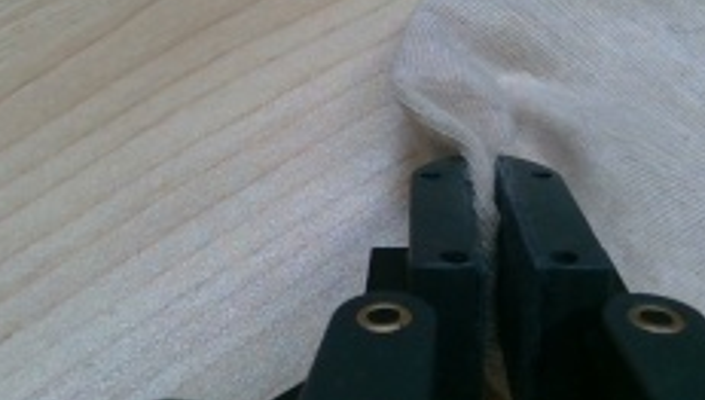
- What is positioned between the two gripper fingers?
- A fold of pale fabric.
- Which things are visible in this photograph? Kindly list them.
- A black gripper, pale cloth and a light wooden surface.
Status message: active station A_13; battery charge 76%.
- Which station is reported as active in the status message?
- Station A_13.
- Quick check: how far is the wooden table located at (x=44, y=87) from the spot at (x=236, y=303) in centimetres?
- 6.3 cm.
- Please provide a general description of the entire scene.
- A black two-fingered gripper is pinching a fold of pale fabric. The fabric lies on a light wooden surface with visible diagonal grain lines.
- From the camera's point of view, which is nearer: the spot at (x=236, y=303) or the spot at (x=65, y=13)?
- The spot at (x=236, y=303).
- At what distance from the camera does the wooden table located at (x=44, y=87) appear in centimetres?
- 13.7 cm.
